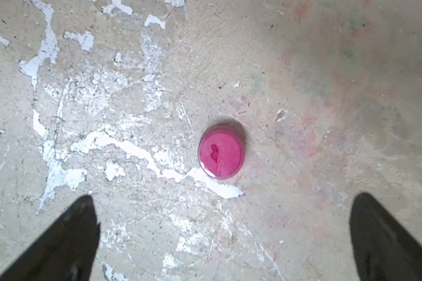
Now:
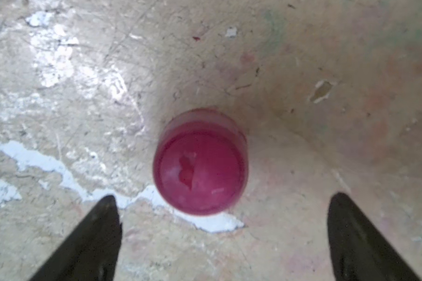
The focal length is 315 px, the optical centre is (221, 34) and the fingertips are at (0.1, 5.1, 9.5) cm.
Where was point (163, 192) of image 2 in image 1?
[202, 164]
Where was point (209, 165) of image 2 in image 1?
[226, 149]
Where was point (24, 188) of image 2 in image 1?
[127, 169]
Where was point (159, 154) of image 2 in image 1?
[201, 144]
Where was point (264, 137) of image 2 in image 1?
[253, 140]
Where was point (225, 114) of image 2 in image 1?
[233, 126]
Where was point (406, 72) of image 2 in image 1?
[321, 105]
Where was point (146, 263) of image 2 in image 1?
[188, 219]
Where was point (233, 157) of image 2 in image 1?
[237, 145]
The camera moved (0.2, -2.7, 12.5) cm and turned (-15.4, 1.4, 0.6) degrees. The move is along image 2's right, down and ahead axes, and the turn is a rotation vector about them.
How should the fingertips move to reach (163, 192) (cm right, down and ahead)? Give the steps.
Match in image 1: (202, 164)
Lens distortion: small
Corrected for the turn = (202, 164) rotated by (15.4, -1.4, -0.6) degrees = (197, 73)
Parallax in y = 73 - 192 = -119 px
Pixels from centre = 73 - 34 = 39 px
Depth = (focal length * move down - pixels from centre * move ahead) / parallax = (315 * (-2.7) - 39 * 12.5) / (-119) = (-850.5 - 487.5) / (-119) = -1338 / (-119) = 11.2 cm
Right of the camera ~ -2.1 cm
Down from the camera ~ 5.3 cm
Offset = (right, down, depth) - fingertips = (-2.1, 5.3, 11.2) - (0.1, 5.1, 9.5) = (-2.2, 0.2, 1.7) cm
Between the fingers? maybe
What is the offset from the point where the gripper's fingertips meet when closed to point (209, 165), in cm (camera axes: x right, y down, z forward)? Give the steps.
Match in image 1: (226, 149)
Lens distortion: small
Corrected for the turn = (226, 149) rotated by (15.4, -1.4, -0.6) degrees = (219, 60)
Parallax in y = 60 - 165 = -105 px
Pixels from centre = 60 - 34 = 26 px
Depth = (focal length * move down - pixels from centre * move ahead) / parallax = (315 * (-2.7) - 26 * 12.5) / (-105) = (-850.5 - 325) / (-105) = -1175.5 / (-105) = 11.2 cm
Right of the camera ~ -0.4 cm
Down from the camera ~ 4.4 cm
Offset = (right, down, depth) - fingertips = (-0.4, 4.4, 11.2) - (0.1, 5.1, 9.5) = (-0.5, -0.7, 1.7) cm
Between the fingers? no
